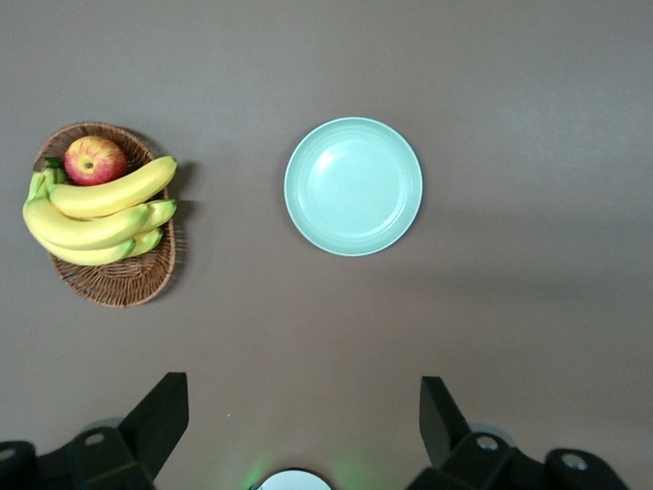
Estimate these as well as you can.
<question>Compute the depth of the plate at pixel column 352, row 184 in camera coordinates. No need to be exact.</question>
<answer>about 59 cm</answer>
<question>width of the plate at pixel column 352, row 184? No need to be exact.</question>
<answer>about 20 cm</answer>
